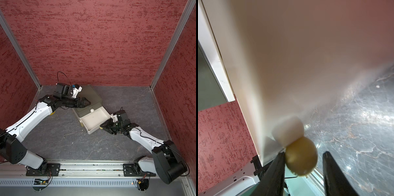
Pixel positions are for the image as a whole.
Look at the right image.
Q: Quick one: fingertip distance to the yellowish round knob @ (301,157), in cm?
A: Around 1.1 centimeters to the yellowish round knob @ (301,157).
